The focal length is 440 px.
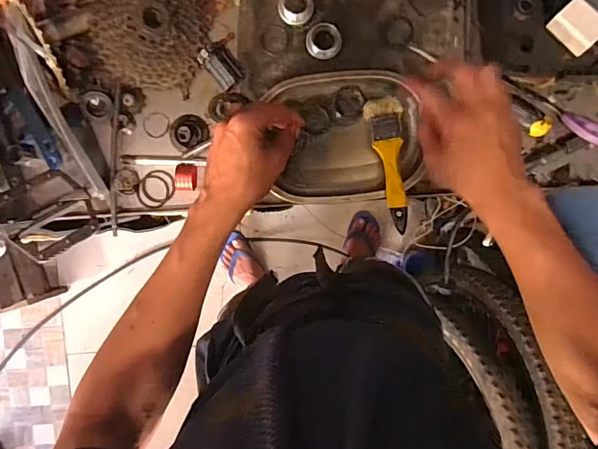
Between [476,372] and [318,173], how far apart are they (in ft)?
1.956

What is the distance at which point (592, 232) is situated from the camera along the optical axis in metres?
0.919

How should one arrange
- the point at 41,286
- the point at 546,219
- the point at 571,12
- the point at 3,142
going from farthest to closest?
the point at 41,286, the point at 3,142, the point at 571,12, the point at 546,219

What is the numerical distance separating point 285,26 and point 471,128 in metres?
0.277

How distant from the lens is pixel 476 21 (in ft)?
1.808

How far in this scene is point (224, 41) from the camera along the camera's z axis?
0.556 metres

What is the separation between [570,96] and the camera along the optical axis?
57.5cm

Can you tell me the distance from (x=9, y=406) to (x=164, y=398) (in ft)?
4.553

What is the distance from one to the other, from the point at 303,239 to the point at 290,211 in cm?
10.0

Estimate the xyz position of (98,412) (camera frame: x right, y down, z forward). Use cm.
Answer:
(-17.1, 15.9, 37.4)

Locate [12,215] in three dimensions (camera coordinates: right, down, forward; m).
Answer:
(-0.380, -0.012, 0.583)

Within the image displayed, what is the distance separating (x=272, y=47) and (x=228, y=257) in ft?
2.995

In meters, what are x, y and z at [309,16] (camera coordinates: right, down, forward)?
(0.013, -0.260, 0.551)

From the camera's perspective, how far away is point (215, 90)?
56.0 centimetres

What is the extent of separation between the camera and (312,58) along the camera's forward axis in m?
0.557

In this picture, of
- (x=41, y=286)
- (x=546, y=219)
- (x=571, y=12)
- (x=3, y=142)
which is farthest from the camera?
(x=41, y=286)

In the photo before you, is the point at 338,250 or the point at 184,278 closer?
the point at 184,278

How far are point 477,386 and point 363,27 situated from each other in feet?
2.392

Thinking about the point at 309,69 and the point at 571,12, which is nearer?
the point at 571,12

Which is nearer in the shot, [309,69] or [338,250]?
[309,69]

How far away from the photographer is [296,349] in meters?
0.377

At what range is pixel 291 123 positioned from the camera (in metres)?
0.471

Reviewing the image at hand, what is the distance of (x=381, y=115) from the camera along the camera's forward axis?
549 mm
